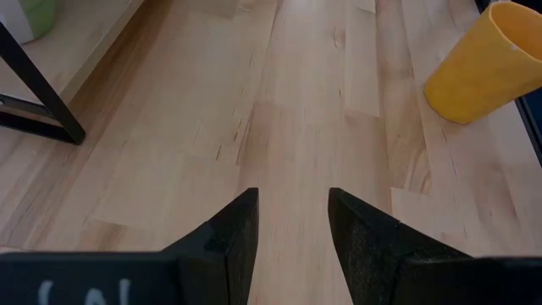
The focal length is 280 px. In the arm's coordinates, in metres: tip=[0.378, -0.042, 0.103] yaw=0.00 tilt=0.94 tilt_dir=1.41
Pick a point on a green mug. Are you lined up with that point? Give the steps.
Green mug: pixel (27, 15)
Where the gripper would land, going straight down: (254, 261)
Offset right in the picture ≈ -0.166 m
Offset up in the picture ≈ 0.126 m
Picture right, in the arm's axes = (cos(yaw), sin(yaw)) = (cos(0.00), sin(0.00)) = (1.000, 0.000)
Picture up, in the arm's axes = (-sin(yaw), cos(yaw)) = (0.000, 1.000)
Move = offset right × picture right + offset up × picture up = -0.166 × (1.000, 0.000) + 0.126 × (0.000, 1.000) = (-0.166, 0.126) m
New position = tip + move = (0.378, -0.042) + (-0.166, 0.126) = (0.212, 0.084) m
Length of the move = √((-0.166)² + 0.126²) = 0.208 m
Lined up (within 0.02 m)? 0.208 ≥ 0.02, so no
